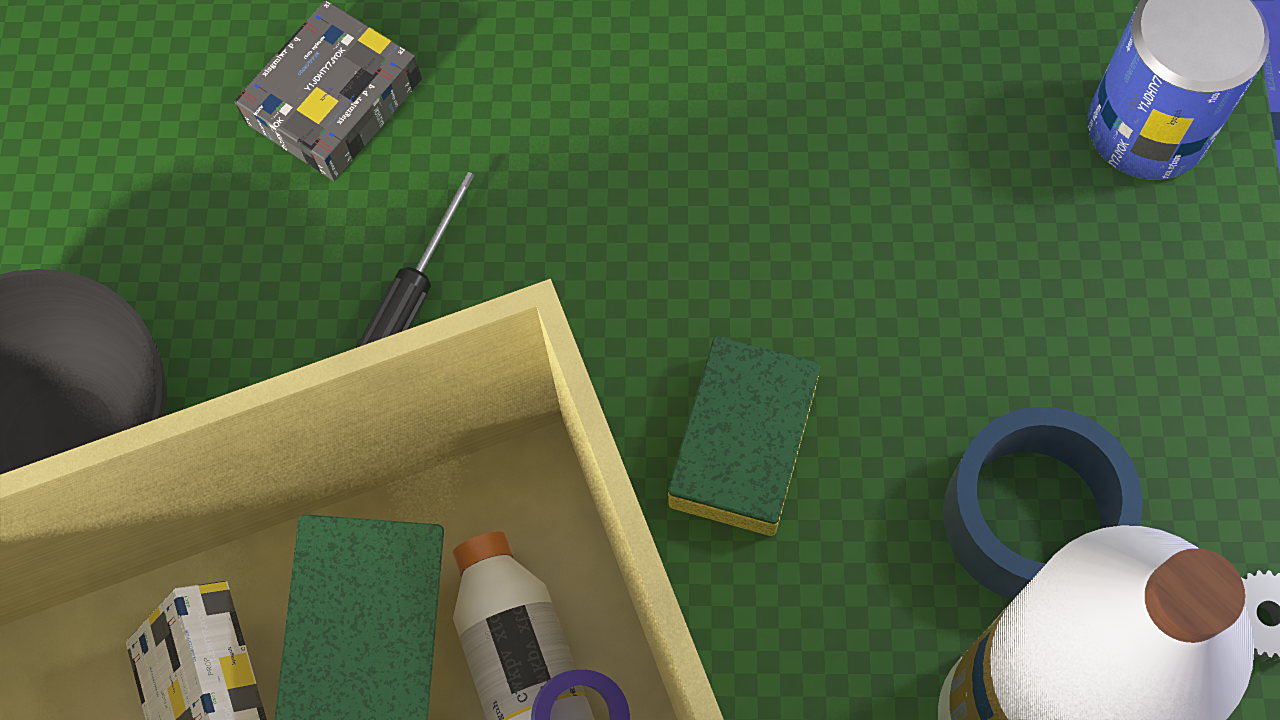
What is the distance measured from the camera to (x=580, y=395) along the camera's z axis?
72.0 cm

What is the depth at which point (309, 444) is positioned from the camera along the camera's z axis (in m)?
0.787

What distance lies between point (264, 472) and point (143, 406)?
0.133m

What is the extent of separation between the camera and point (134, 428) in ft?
2.363

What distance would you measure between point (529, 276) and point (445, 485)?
5.39 inches

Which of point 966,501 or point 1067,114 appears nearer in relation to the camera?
point 966,501

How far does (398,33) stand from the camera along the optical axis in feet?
3.252

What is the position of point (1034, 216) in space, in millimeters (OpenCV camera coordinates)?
(236, -86, 933)

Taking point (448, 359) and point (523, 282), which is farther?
point (523, 282)

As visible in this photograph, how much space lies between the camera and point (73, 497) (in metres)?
0.739

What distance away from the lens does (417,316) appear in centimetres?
92.1

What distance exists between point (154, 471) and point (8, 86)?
368mm

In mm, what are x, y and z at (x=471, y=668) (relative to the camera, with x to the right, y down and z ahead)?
(-87, 160, 808)

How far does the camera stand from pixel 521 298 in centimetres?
73.8

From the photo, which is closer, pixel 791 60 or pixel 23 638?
pixel 23 638

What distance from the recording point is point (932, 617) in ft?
2.785

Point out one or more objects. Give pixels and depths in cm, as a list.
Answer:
- bottle (511,633): 79.7 cm
- can (1175,83): 84.1 cm

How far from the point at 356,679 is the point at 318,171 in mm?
341
